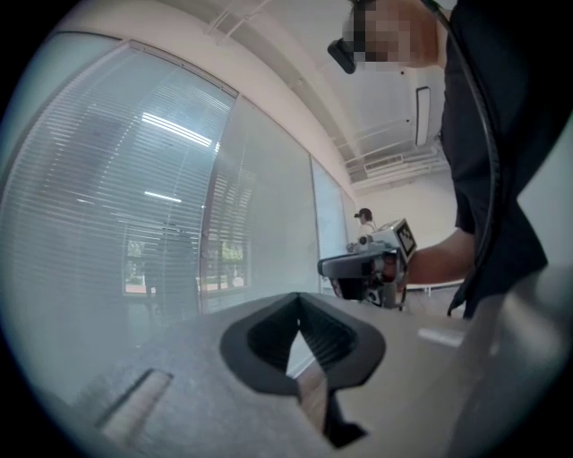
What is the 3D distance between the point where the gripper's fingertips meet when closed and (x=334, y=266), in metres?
0.083

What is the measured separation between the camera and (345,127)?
2129mm

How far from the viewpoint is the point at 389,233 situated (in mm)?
200

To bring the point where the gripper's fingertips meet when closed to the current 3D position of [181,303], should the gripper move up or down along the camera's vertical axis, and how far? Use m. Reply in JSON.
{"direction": "down", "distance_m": 0.270}

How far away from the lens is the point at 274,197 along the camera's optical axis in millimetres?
964

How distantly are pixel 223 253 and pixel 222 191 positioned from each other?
12.61 inches

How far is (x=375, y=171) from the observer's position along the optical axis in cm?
252.5

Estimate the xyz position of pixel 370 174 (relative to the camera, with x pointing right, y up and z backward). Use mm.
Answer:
(1762, 1145, -2658)

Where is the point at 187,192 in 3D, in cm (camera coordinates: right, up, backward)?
(-47.3, 15.4, -52.5)

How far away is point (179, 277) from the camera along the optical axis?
0.448 m

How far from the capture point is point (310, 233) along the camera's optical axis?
126.0cm

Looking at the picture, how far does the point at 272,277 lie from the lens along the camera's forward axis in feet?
2.723

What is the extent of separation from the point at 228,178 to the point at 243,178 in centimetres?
10.5

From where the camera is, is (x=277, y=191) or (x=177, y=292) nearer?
(x=177, y=292)

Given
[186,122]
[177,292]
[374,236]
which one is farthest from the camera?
[186,122]

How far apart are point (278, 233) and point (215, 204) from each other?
46.3cm

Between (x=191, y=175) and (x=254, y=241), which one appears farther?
(x=254, y=241)

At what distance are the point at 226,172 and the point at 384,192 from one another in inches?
139.05

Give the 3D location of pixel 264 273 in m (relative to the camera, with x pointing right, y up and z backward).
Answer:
(-0.159, -0.286, -0.787)

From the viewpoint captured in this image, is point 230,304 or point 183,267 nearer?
point 183,267

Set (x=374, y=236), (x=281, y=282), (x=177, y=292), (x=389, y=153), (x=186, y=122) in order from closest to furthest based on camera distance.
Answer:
(x=374, y=236)
(x=177, y=292)
(x=186, y=122)
(x=281, y=282)
(x=389, y=153)

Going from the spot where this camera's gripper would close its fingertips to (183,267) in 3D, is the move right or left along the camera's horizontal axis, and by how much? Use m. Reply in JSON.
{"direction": "left", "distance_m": 0.456}

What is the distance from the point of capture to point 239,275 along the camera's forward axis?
0.659m

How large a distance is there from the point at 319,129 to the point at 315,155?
0.854m

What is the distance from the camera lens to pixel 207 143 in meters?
0.611

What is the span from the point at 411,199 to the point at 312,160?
269.9 centimetres

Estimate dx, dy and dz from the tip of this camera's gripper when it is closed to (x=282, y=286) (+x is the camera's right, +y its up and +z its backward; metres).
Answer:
(-0.065, -0.361, -0.768)
